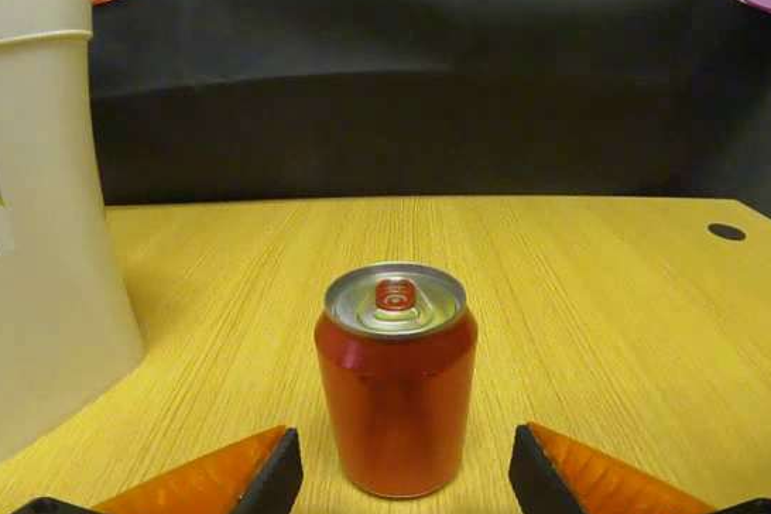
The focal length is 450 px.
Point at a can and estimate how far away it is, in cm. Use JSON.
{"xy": [398, 326], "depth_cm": 15.1}
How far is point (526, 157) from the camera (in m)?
0.539
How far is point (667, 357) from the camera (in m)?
0.275
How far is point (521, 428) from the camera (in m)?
0.138
